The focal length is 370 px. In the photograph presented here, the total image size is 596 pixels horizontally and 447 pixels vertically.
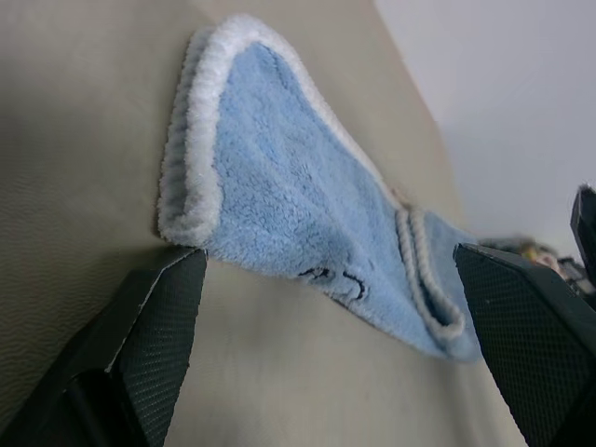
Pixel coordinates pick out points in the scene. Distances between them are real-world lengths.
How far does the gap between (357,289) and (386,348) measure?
5.9 cm

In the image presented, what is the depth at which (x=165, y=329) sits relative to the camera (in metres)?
0.074

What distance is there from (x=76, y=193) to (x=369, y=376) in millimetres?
147

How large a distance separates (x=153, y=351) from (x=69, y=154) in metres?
0.048

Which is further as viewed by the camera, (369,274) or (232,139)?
(369,274)

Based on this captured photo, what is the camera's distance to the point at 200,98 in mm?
103

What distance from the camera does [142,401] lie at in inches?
2.51

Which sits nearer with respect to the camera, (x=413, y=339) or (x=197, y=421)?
(x=197, y=421)

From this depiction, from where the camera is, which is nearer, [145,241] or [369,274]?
[145,241]

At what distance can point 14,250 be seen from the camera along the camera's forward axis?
0.068m

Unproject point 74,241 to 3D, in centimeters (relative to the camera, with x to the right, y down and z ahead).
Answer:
(-4.7, 0.4, 7.7)

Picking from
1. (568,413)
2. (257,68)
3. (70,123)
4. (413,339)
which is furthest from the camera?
(413,339)

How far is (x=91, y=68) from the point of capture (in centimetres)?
9.0

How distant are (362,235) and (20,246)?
147mm

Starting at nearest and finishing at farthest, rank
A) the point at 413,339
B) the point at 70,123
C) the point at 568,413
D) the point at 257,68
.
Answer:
1. the point at 568,413
2. the point at 70,123
3. the point at 257,68
4. the point at 413,339

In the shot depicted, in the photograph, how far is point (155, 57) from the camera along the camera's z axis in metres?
0.106

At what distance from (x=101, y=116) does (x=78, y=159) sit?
14 mm

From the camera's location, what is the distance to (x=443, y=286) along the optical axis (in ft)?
0.836

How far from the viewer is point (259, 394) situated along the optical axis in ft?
0.366

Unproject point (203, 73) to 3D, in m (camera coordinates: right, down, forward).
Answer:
(-0.028, -0.045, 0.107)

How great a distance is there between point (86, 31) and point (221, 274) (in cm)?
7.2

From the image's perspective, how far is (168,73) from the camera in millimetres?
108

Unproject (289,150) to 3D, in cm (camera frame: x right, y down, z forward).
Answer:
(-0.3, -2.7, 13.5)
